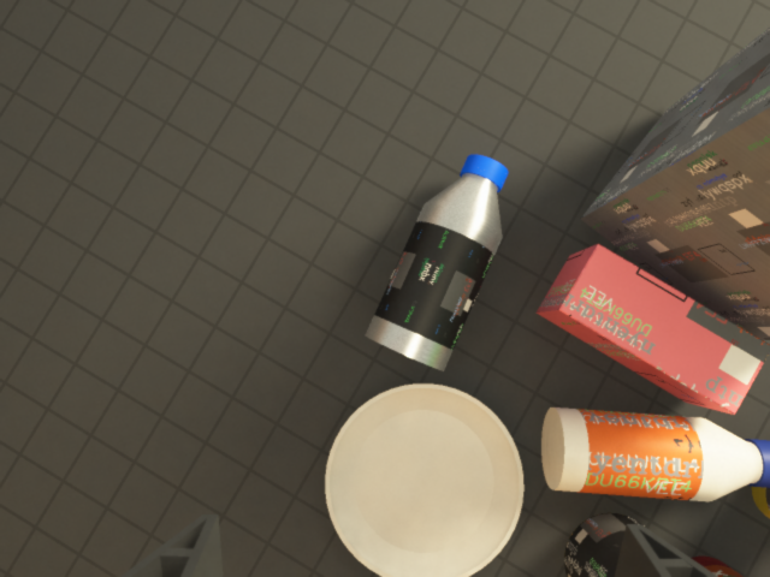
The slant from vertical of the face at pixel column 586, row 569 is 0 degrees.
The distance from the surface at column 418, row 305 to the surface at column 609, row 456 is 0.149 meters.
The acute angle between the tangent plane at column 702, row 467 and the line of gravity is 89 degrees.
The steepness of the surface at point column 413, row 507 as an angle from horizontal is 0 degrees.
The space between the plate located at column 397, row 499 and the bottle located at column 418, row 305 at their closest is 0.013 meters.
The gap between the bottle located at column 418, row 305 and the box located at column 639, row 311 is 0.047 meters.
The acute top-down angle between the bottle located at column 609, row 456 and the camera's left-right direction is 4 degrees.
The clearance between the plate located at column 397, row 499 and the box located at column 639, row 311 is 0.075 meters.
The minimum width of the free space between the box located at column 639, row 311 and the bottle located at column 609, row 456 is 0.007 meters.
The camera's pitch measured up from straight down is 4 degrees.
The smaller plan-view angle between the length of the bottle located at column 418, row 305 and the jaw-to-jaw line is 68 degrees.
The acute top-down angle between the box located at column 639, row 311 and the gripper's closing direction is 30 degrees.
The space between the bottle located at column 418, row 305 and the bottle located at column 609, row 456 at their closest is 0.077 meters.
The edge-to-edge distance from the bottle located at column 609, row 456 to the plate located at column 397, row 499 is 0.014 meters.
